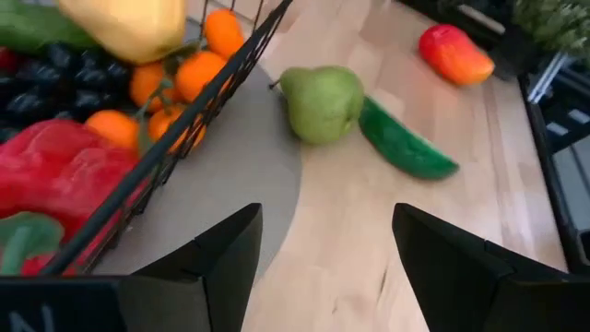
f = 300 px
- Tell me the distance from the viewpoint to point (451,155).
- 40 cm
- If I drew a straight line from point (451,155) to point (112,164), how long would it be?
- 38 cm
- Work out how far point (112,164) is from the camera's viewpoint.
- 17 cm
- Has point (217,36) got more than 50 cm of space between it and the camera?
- No
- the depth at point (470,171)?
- 39 cm
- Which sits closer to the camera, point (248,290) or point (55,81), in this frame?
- Point (248,290)
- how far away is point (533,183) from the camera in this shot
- 42 cm
